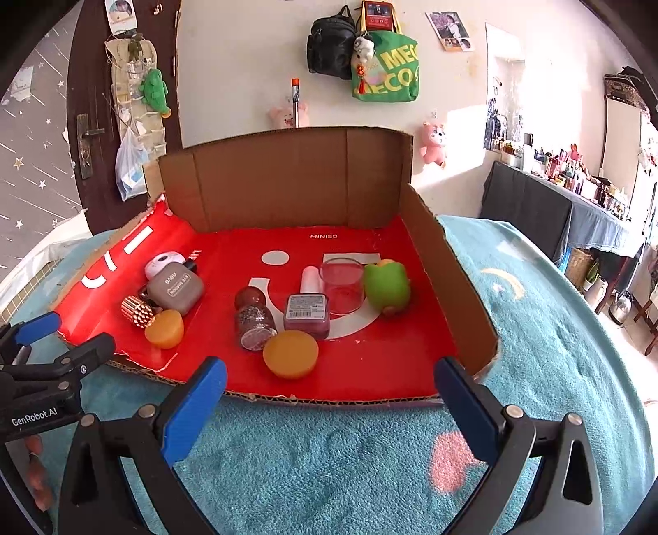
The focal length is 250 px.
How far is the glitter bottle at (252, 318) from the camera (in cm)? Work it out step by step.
Physical span ≈ 2.8 cm
Edge pixels: (235, 323), (271, 313)
Apparent span = √((271 - 235)² + (323 - 313)²) = 37 px
Depth = focal length · physical span / apparent span = 250 · 2.8 / 37 = 18.9 cm
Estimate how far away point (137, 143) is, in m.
0.696
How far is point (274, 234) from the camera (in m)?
0.336
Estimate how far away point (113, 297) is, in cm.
20.7
